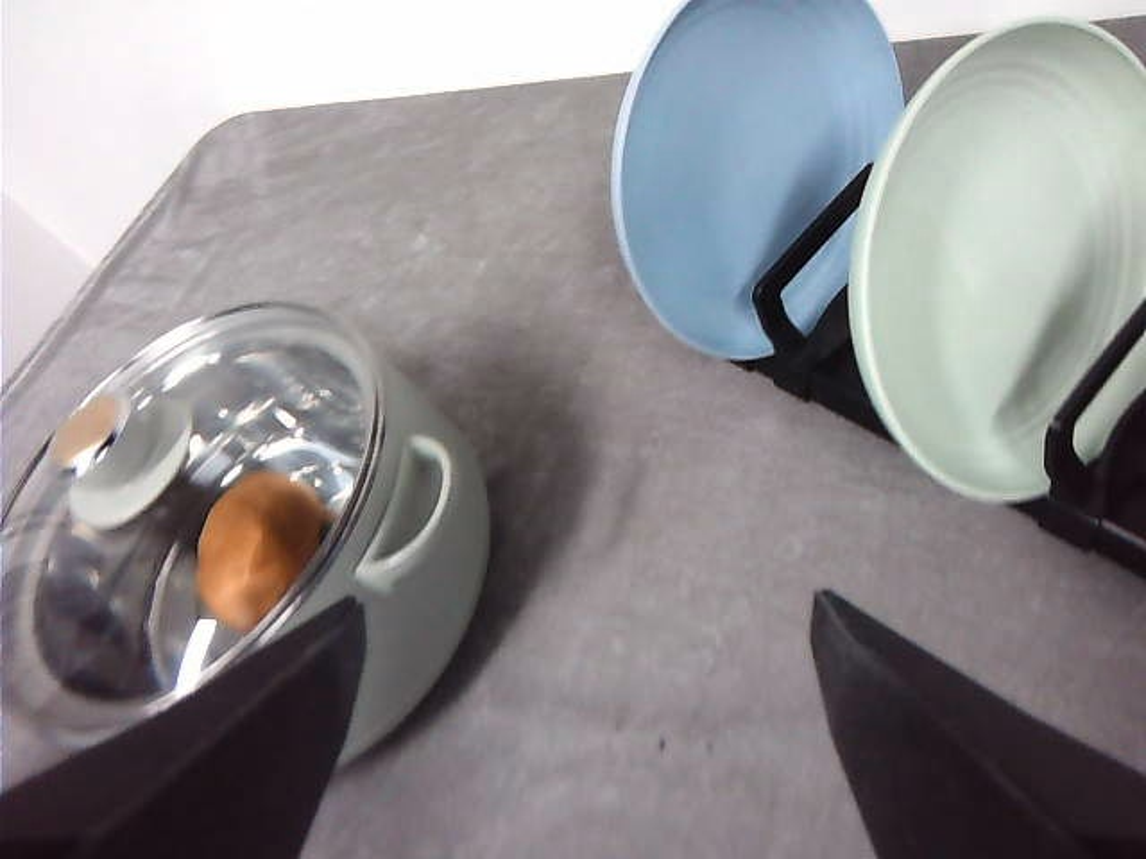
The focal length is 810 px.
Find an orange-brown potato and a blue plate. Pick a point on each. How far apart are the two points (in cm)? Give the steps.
Orange-brown potato: at (264, 527), depth ≈ 43.7 cm
Blue plate: at (761, 102), depth ≈ 44.0 cm
Gap in the image plane ≈ 35.3 cm
Depth gap = 44.0 - 43.7 = 0.3 cm
Distance = √(gap in the image plane² + depth gap²) = √(35.3² + 0.3²) = 35.3 cm
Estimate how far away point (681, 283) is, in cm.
43.6
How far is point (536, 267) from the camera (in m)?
0.627
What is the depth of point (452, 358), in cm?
60.3
